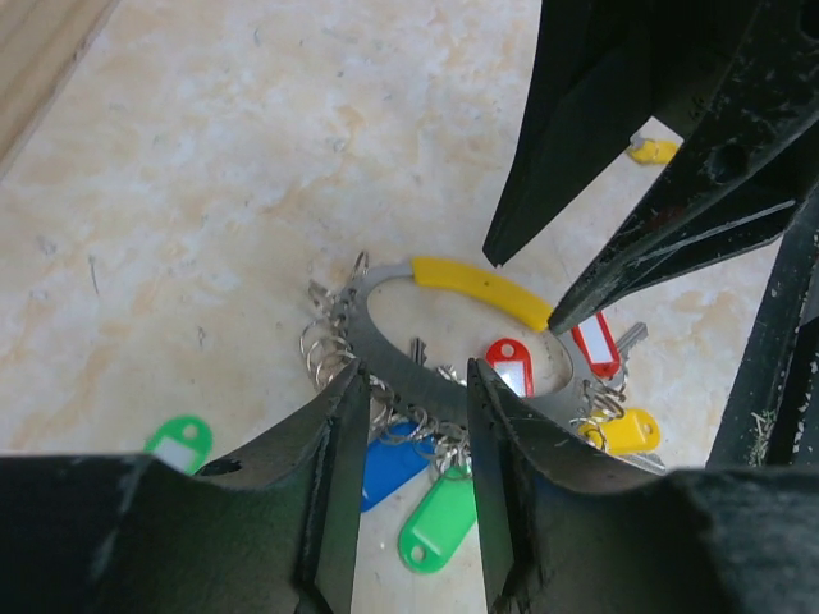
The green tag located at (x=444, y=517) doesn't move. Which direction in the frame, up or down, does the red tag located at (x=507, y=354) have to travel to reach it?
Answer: Down.
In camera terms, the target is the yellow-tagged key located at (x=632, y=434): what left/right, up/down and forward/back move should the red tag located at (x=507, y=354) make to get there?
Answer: Right 6.3 cm / down 4.0 cm / forward 0.2 cm.
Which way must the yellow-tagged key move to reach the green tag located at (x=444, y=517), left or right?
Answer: Left.
